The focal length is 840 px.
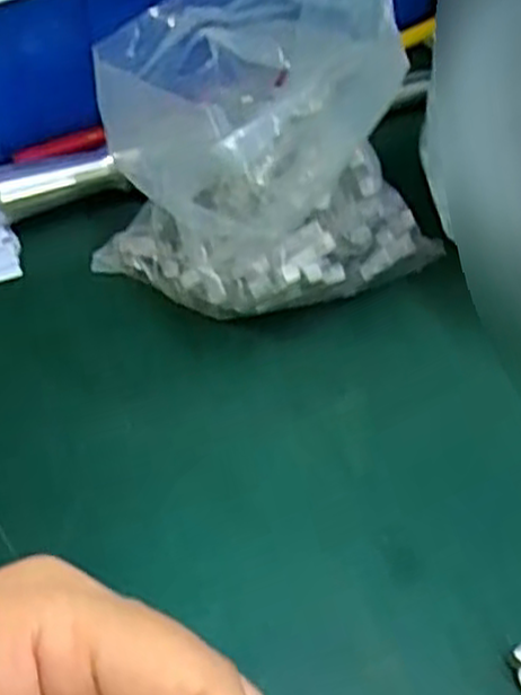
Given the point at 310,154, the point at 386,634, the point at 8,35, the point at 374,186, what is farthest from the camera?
the point at 8,35

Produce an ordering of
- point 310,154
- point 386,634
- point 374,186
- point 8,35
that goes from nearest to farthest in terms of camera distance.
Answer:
point 386,634 < point 310,154 < point 374,186 < point 8,35

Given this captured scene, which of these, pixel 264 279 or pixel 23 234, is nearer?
pixel 264 279

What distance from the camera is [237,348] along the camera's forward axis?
32.9 cm

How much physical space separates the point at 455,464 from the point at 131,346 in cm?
13.4

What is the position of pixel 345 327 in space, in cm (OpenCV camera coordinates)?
(3.3, -0.7, 33.5)

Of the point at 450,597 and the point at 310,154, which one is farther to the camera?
the point at 310,154

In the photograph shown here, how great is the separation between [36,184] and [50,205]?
1.3cm

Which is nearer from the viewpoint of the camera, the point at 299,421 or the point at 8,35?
the point at 299,421

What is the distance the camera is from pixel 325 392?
31.3 cm

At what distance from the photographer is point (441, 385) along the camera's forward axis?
1.023 ft

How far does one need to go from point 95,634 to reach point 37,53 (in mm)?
316

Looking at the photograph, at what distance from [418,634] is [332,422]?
0.280 feet

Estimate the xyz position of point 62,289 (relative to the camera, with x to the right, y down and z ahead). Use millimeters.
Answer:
(-84, -25, 356)

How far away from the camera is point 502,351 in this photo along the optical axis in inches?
12.50

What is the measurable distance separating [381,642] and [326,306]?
14.2 cm

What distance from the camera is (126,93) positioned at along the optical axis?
28.8cm

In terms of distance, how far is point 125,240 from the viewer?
1.149ft

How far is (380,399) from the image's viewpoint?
31.2 centimetres

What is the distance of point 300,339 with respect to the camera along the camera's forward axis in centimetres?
33.2

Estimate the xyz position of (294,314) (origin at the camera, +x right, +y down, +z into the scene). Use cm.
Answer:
(1.3, -1.3, 33.8)

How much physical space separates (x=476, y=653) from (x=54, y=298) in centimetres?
21.7

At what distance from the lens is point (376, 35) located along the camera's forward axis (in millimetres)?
262
